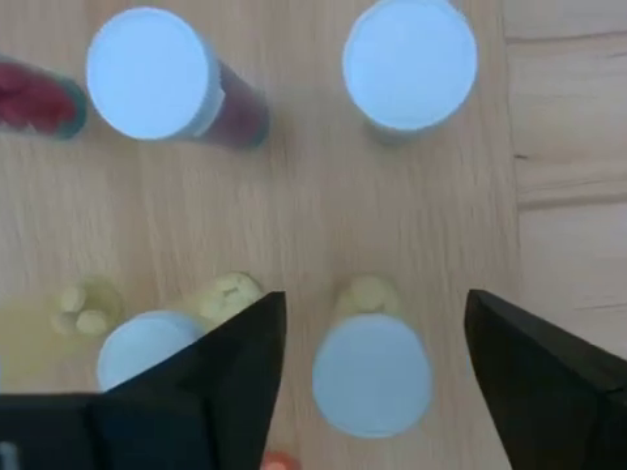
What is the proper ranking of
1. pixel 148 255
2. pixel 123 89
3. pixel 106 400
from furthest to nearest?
pixel 148 255
pixel 123 89
pixel 106 400

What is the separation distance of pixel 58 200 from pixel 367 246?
0.400 ft

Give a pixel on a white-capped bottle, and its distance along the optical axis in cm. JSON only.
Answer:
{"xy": [366, 372], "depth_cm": 8.7}

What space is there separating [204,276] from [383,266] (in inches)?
2.63

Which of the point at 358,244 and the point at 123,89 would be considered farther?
the point at 358,244

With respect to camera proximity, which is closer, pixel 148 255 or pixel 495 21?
pixel 495 21

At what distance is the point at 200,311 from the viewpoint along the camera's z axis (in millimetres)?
157

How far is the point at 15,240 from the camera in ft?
0.57

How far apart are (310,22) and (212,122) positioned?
2.74 inches

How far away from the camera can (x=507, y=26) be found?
6.95 inches

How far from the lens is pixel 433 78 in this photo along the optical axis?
8.2 centimetres

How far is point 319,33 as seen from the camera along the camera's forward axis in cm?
14.3

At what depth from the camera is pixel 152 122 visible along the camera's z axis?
0.294ft

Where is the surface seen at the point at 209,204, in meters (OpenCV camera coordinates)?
(-0.038, -0.011, 0.159)

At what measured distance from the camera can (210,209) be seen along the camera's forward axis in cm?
15.9

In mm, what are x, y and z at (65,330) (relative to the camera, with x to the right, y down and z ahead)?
(-88, 34, 154)

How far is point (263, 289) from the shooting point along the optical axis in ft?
0.52

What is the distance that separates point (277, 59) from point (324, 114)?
0.082 ft
